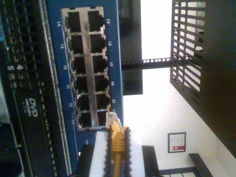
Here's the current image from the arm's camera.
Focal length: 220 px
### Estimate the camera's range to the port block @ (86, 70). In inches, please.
6.2 in, roughly.

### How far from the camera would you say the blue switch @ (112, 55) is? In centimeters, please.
Roughly 15.6 cm.

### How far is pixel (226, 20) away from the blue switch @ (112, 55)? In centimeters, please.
They're about 22.2 cm apart.

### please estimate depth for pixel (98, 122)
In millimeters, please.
About 175 mm.

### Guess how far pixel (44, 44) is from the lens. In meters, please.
Maybe 0.141 m.

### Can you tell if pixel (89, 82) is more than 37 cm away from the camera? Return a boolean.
False

